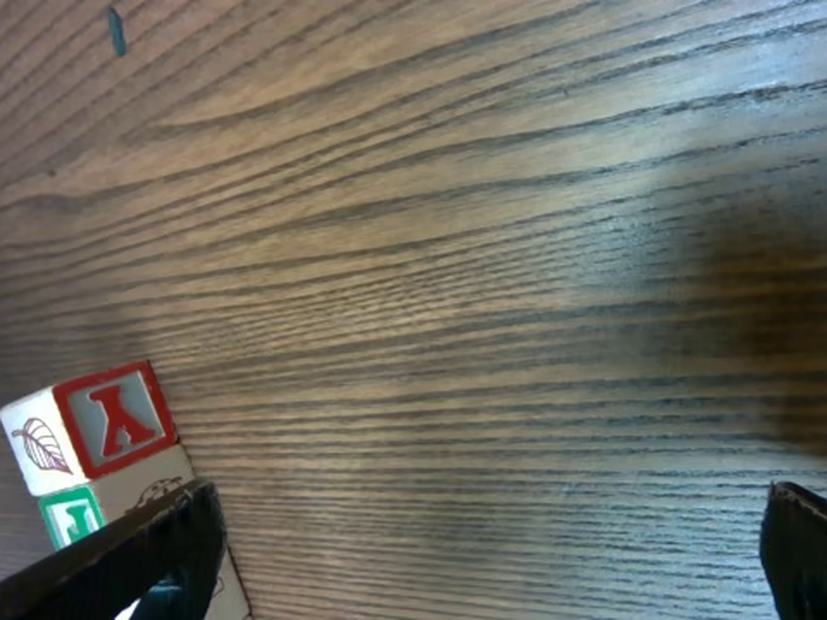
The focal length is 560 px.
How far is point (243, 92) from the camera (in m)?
0.147
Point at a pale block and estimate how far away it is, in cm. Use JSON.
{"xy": [90, 424], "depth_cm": 16.1}
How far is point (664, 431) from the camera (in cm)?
12.0
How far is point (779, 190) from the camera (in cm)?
10.3
